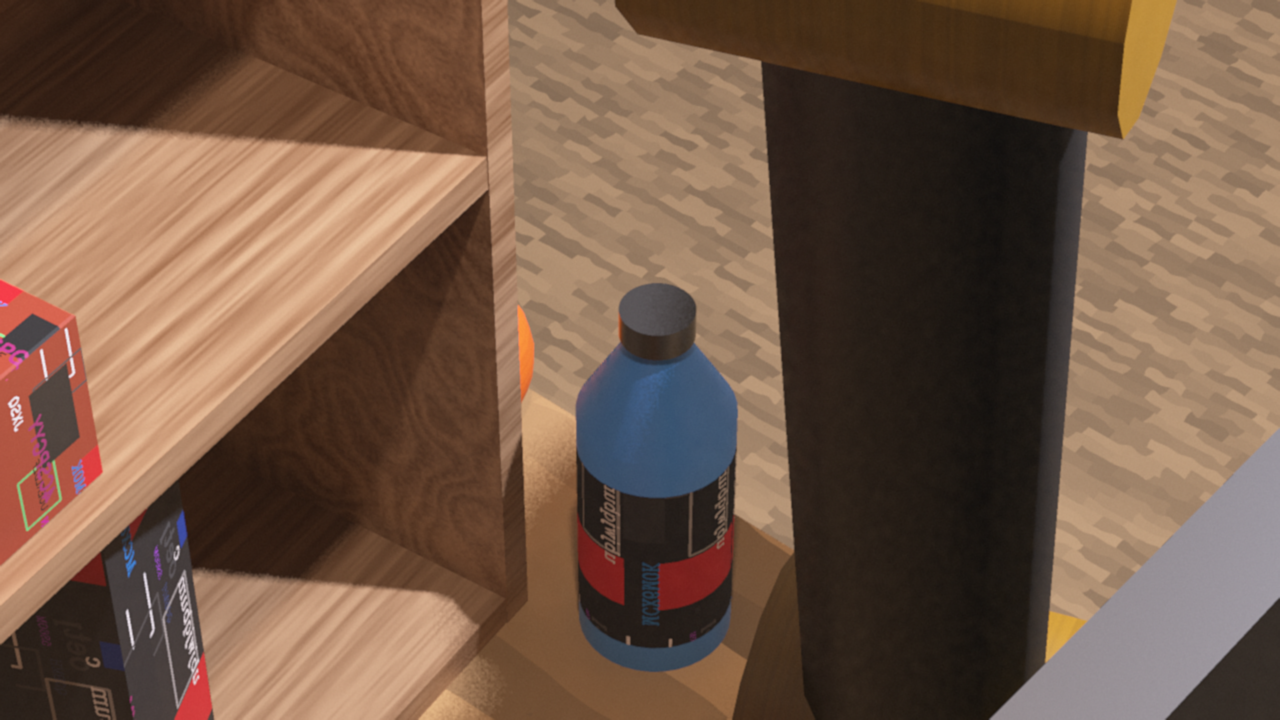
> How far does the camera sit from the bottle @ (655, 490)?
115 centimeters
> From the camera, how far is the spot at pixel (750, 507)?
218 centimeters
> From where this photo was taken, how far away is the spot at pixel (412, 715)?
120 centimeters
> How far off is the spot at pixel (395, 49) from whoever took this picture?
107 centimeters
